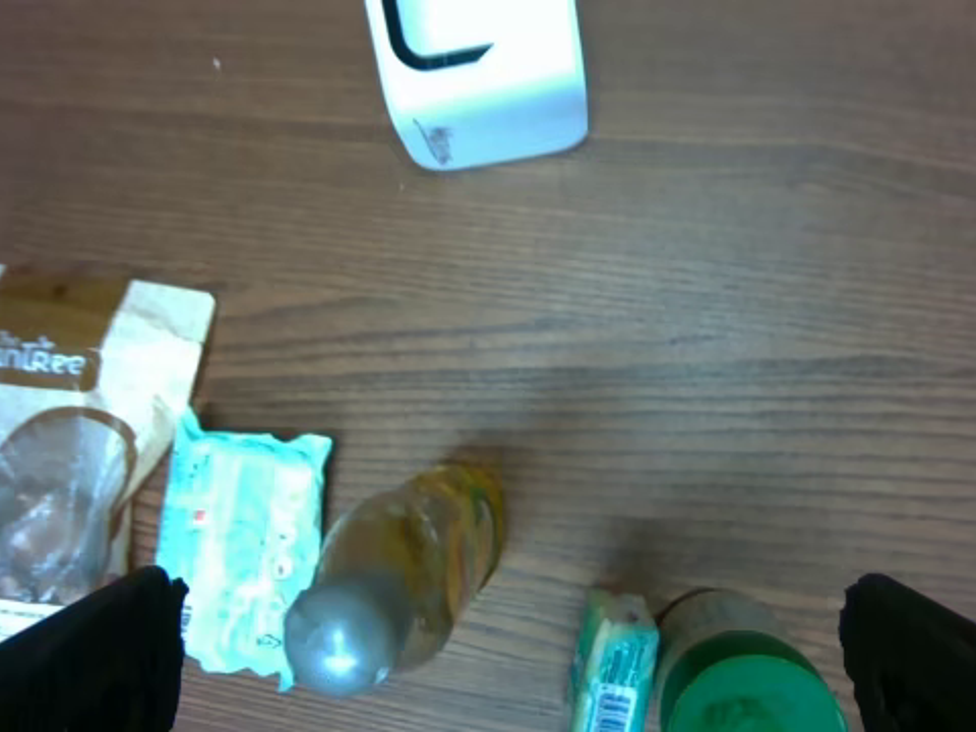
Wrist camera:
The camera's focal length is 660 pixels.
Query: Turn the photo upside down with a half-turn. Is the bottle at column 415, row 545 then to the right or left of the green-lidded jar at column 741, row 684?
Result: right
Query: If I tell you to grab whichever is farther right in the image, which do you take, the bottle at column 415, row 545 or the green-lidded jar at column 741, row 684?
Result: the green-lidded jar
